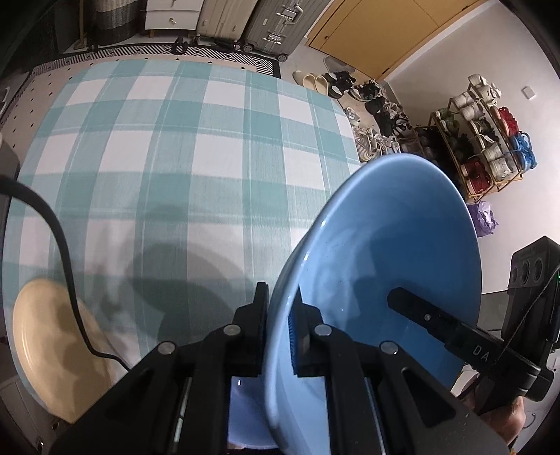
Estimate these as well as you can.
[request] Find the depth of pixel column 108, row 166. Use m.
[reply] Looking through the camera, pixel column 108, row 166 is about 0.230 m away.
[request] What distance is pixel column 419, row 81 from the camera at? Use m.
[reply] Pixel column 419, row 81 is at a depth of 1.292 m.
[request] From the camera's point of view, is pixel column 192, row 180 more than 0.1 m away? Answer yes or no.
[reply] Yes
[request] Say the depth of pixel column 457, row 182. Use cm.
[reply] Looking through the camera, pixel column 457, row 182 is about 106.9 cm away.
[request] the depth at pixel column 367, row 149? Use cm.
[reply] Pixel column 367, row 149 lies at roughly 105.5 cm from the camera.
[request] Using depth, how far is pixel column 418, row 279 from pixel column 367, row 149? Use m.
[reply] Straight-line distance, pixel column 418, row 279 to pixel column 367, row 149: 1.104 m.
